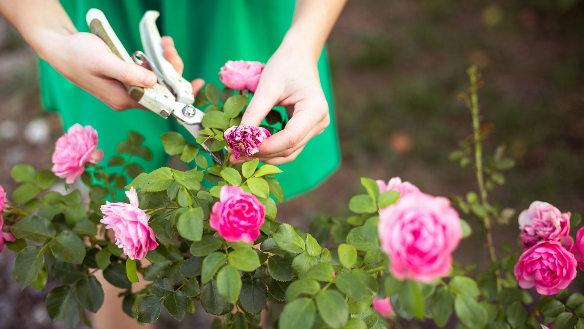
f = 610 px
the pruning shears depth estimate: 60.7 cm
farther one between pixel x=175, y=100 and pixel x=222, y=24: Pixel x=222, y=24
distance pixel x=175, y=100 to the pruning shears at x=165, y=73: 3.4 cm
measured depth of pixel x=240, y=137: 49.9 cm
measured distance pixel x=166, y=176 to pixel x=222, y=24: 32.2 cm
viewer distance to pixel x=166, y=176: 48.2 cm
